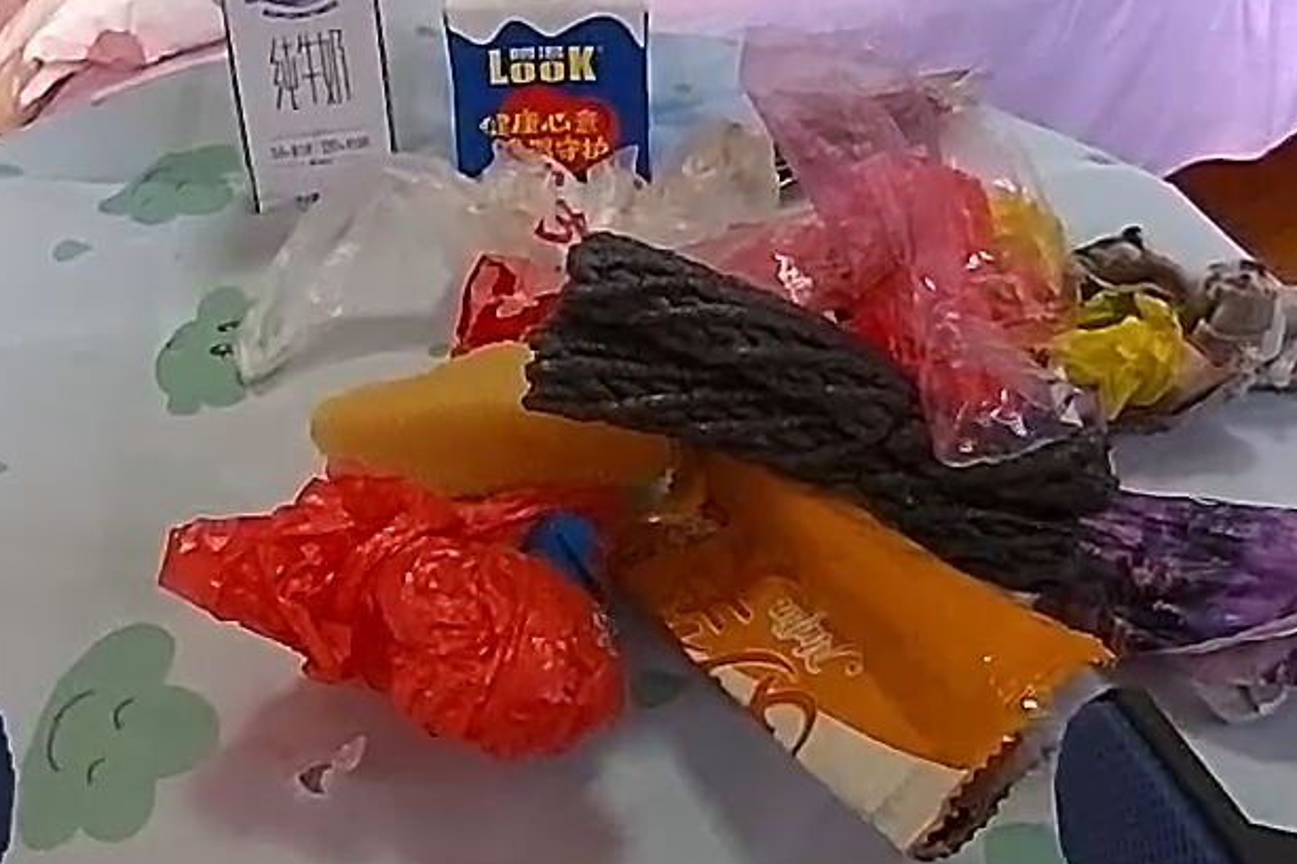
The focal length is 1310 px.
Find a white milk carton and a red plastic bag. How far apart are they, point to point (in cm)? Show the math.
White milk carton: at (301, 32), depth ≈ 45.4 cm
Red plastic bag: at (448, 609), depth ≈ 24.1 cm
Difference in the image plane ≈ 17.3 cm
Depth difference = 45.4 - 24.1 = 21.3 cm
Distance = sqrt(difference in the image plane^2 + depth difference^2) = sqrt(17.3^2 + 21.3^2) = 27.4 cm
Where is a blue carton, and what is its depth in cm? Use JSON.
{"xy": [548, 39], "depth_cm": 46.0}
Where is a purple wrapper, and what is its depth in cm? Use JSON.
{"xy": [1272, 588], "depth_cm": 24.3}
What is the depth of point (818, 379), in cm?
25.7
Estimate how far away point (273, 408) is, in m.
0.386
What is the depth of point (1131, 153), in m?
1.403
